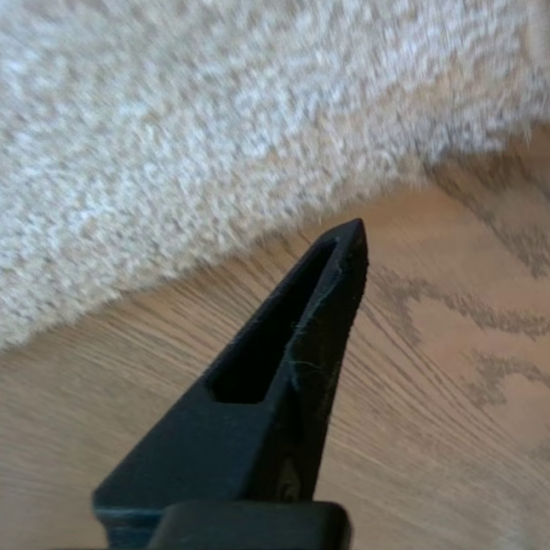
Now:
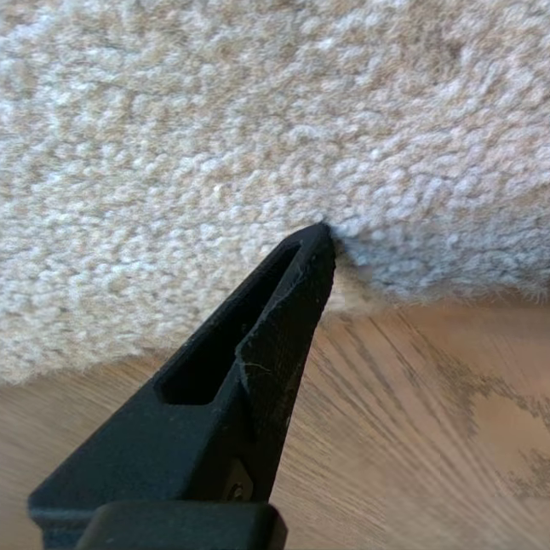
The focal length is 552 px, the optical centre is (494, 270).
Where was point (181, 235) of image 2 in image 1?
[131, 176]
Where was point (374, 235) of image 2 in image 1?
[280, 153]
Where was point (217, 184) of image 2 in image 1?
[150, 126]
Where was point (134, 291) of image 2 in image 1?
[103, 234]
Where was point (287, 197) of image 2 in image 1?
[205, 131]
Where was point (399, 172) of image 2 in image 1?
[285, 94]
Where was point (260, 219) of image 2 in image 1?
[189, 153]
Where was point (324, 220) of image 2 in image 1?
[238, 147]
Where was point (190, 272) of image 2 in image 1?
[144, 210]
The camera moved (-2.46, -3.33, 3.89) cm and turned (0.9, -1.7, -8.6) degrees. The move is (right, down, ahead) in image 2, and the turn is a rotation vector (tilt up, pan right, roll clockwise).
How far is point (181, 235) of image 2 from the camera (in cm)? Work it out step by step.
Match in image 1: (131, 176)
Lens distortion: small
Without the rotation = (131, 176) rotated by (-0.9, 1.7, 8.6) degrees = (172, 136)
Parallax in y = 136 - 235 = -99 px
Pixels from centre = 136 - 270 = -134 px
Depth = (focal length * move down - pixels from centre * move ahead) / parallax = (552 * (-3.33) - (-134) * 3.89) / (-99) = (-1838.16 - (-521.26)) / (-99) = -1316.9 / (-99) = 13.3 cm
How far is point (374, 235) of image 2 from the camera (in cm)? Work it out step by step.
Match in image 1: (280, 153)
Lens distortion: small
Without the rotation = (280, 153) rotated by (-0.9, 1.7, 8.6) degrees = (318, 134)
Parallax in y = 134 - 235 = -101 px
Pixels from centre = 134 - 270 = -136 px
Depth = (focal length * move down - pixels from centre * move ahead) / parallax = (552 * (-3.33) - (-136) * 3.89) / (-101) = (-1838.16 - (-529.04)) / (-101) = -1309.12 / (-101) = 13.0 cm
